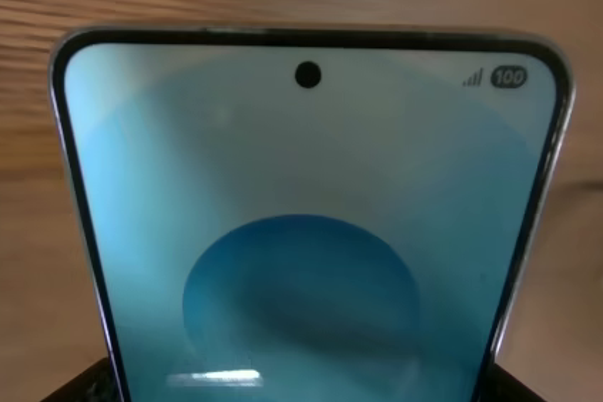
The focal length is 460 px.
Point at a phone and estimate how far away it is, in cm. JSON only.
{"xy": [308, 167], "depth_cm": 6.7}
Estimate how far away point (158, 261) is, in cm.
7.4
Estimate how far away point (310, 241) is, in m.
0.072
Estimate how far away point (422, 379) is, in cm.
8.5
